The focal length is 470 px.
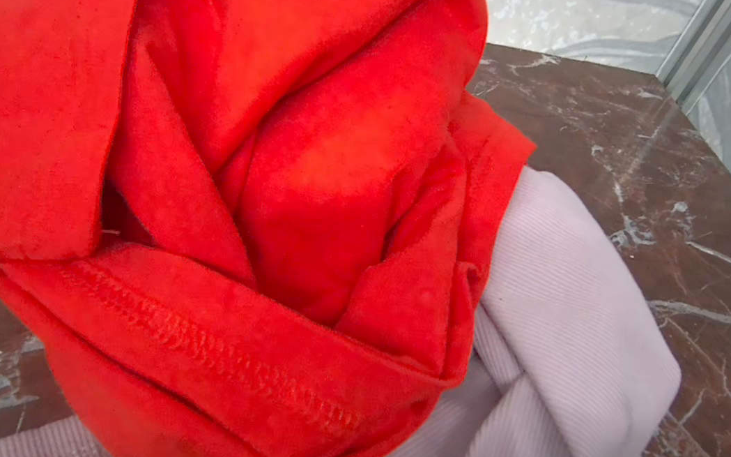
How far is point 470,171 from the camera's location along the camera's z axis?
0.561 ft

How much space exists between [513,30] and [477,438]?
1.301ft

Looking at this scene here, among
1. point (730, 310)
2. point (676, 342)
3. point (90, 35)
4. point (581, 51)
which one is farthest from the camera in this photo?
point (581, 51)

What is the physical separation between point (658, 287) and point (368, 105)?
0.671 feet

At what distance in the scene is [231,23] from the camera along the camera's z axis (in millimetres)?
135

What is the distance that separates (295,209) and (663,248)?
0.797ft

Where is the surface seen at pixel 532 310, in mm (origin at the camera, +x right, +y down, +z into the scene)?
(57, 27, 162)

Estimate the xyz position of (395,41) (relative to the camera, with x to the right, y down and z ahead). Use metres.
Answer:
(0.010, -0.058, 0.154)

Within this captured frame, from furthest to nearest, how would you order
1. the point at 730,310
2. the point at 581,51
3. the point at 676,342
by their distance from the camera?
the point at 581,51
the point at 730,310
the point at 676,342

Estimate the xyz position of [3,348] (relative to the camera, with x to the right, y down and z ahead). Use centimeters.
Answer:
(-13.1, 4.0, 17.3)

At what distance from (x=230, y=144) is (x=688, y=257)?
27.4 cm

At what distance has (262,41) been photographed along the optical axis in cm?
13.3

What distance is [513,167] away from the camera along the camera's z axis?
6.88 inches

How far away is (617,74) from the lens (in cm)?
42.0

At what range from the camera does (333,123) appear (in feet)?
0.47

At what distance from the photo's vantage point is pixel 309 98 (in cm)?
14.4

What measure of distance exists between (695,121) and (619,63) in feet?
0.29

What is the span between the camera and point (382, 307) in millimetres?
138

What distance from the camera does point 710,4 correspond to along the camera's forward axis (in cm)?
41.6

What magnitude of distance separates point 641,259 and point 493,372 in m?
0.15

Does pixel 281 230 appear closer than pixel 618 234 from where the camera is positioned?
Yes

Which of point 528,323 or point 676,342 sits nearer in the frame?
point 528,323
